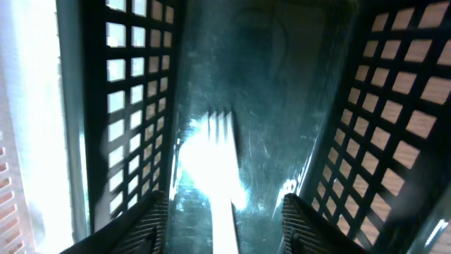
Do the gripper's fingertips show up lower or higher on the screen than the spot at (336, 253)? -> Higher.
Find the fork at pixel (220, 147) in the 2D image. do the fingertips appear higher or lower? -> Lower.
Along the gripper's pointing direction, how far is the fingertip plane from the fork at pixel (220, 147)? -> 7.0 centimetres forward.
